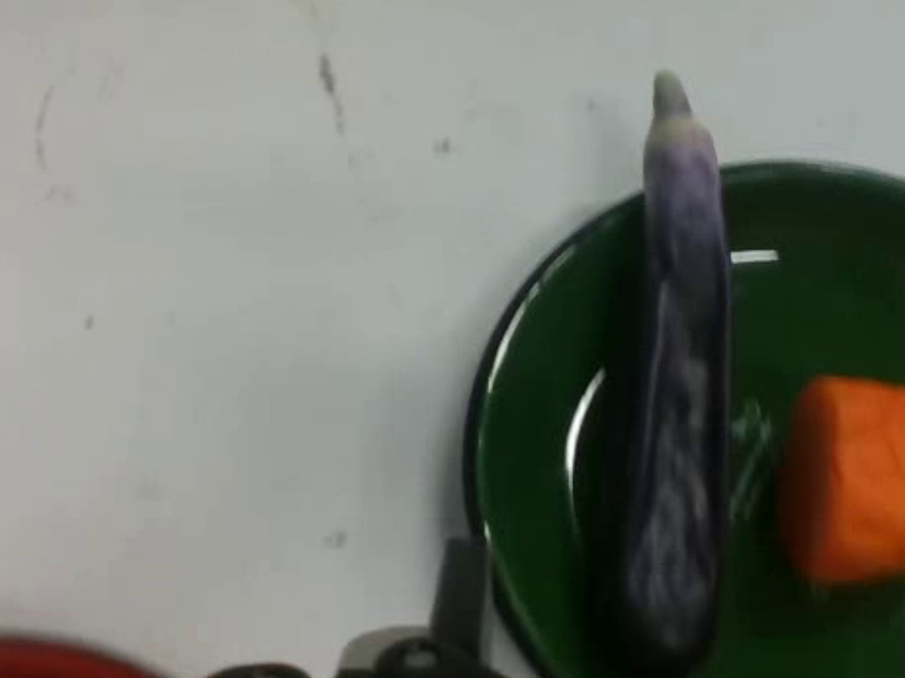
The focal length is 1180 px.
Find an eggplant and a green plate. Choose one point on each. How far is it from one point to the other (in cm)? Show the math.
Eggplant: at (675, 497), depth ≈ 36.5 cm
Green plate: at (870, 274), depth ≈ 43.1 cm
Gap in the image plane ≈ 10.7 cm
Depth gap = 43.1 − 36.5 = 6.6 cm
Distance = √(gap in the image plane² + depth gap²) = √(10.7² + 6.6²) = 12.6 cm
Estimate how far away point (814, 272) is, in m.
0.434
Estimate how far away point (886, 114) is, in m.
0.474
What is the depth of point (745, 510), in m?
0.403
